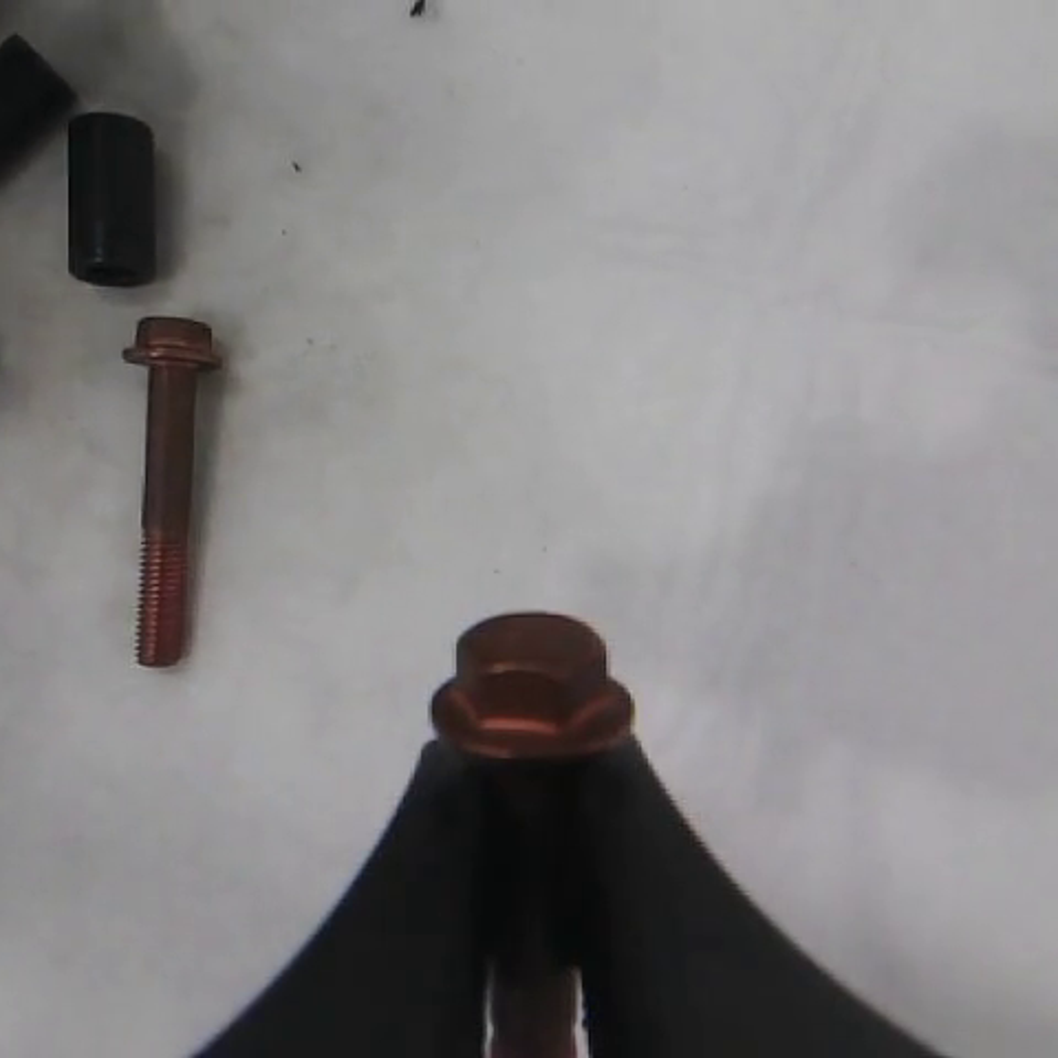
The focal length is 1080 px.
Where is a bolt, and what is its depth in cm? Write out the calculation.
Pixel: (175, 351)
Edge pixels: (171, 317), (185, 645)
Apparent size = √((185 − 171)² + (645 − 317)²) = 328 px
True size ≈ 7.2 cm
Depth = focal length × true size / apparent size = 1080 × 7.2 / 328 = 23.7 cm
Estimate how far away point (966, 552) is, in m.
0.231
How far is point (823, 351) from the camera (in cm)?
23.7
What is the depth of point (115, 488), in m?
0.243
